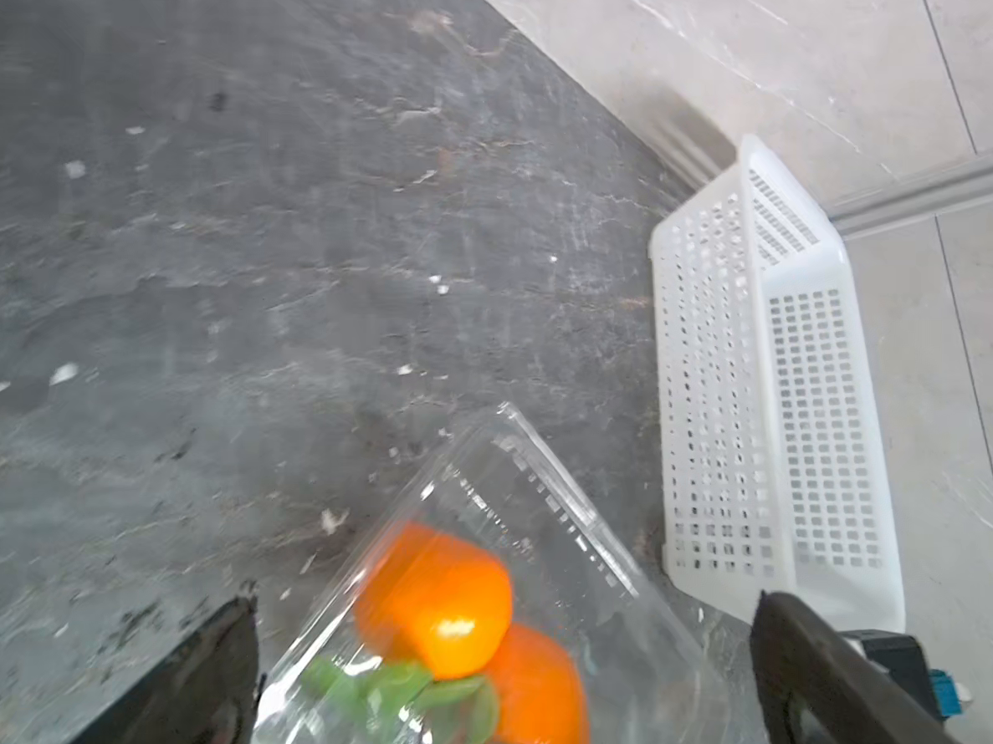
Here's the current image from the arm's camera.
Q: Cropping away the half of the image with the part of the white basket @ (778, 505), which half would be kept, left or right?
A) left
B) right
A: A
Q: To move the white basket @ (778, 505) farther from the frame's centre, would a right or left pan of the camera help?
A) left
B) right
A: A
